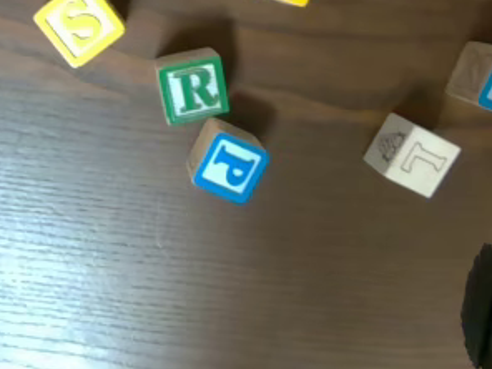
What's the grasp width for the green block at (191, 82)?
2.9 cm
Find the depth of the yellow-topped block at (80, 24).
23.7 cm
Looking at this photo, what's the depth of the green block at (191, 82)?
25.0 cm
